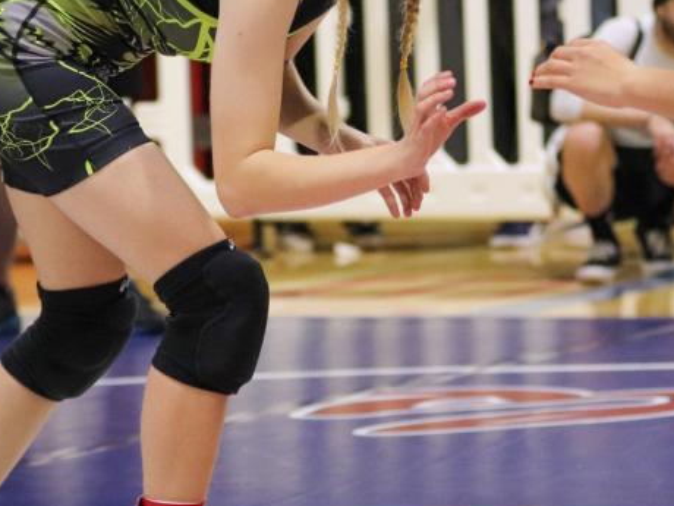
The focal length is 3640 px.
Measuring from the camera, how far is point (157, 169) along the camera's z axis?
5.65m

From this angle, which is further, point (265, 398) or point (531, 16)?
point (531, 16)

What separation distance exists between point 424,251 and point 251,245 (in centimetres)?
93

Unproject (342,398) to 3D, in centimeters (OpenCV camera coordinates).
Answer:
(1, 38, 944)

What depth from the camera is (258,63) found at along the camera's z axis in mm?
5328

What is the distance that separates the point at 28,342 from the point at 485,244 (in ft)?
34.2

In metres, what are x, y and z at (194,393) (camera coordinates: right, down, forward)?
(-0.22, 0.21, 5.53)

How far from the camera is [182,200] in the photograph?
563cm

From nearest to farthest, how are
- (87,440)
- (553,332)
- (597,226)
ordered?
(87,440), (553,332), (597,226)

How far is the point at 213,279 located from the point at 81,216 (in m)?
0.27

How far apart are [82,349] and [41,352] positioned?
68 mm

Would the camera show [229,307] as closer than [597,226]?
Yes

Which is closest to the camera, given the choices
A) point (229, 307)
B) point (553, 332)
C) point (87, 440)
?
point (229, 307)

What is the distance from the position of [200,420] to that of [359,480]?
2084mm

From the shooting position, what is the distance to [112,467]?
26.1 feet

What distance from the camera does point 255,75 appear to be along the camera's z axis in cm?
533

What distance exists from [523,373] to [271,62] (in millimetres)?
4710

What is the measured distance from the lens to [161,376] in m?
5.57

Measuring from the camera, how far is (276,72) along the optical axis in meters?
5.37

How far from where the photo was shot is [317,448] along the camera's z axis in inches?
324

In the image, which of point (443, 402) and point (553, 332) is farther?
point (553, 332)

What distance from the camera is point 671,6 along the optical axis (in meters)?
13.2

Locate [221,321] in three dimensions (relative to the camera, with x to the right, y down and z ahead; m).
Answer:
(-0.17, 0.10, 5.54)
